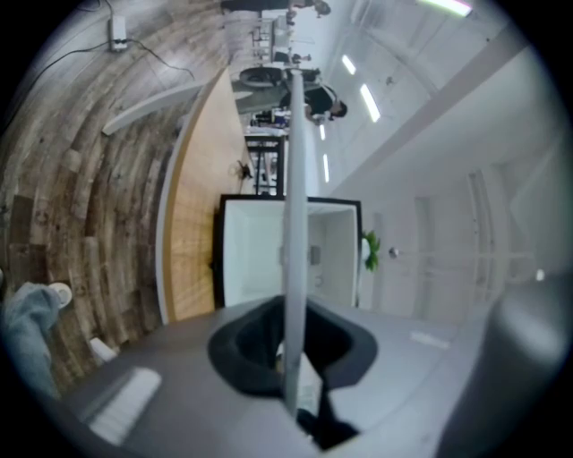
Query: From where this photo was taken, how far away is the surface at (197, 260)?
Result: 295 mm
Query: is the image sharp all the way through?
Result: No, it's soft and blurry in places, especially the gripper parts close to the lens.
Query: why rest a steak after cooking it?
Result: Resting lets the juices settle so less runs out when you cut it.
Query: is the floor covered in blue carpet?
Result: No, the floor is brown wood-look planks.
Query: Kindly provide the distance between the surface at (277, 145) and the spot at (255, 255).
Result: 1116 mm
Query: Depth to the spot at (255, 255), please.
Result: 569 mm
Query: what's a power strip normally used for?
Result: powering several devices from one outlet
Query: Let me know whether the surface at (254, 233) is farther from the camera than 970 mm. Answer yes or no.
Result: no
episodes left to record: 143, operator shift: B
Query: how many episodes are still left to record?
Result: There are 143 episodes left to record.
